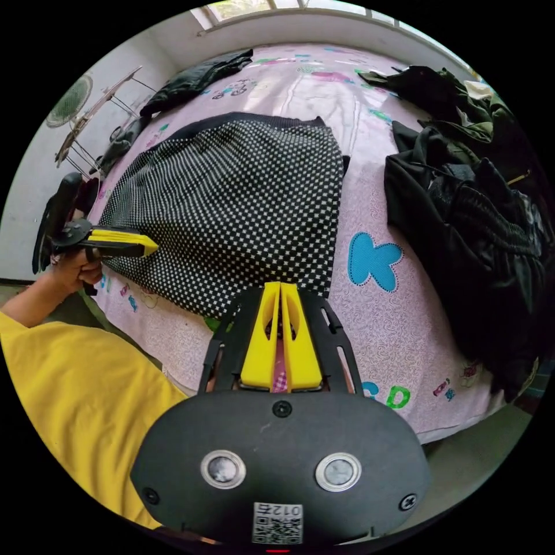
(1) depth check: point <244, 427> beyond point <291, 179>? (yes/no)
Solution: no
(2) How much distance lies between point <205, 215> and point <242, 282>, point to point?
Solution: roughly 122 mm
(3) How long would a straight line from point <291, 179> to point <346, 239> be?
Solution: roughly 121 mm
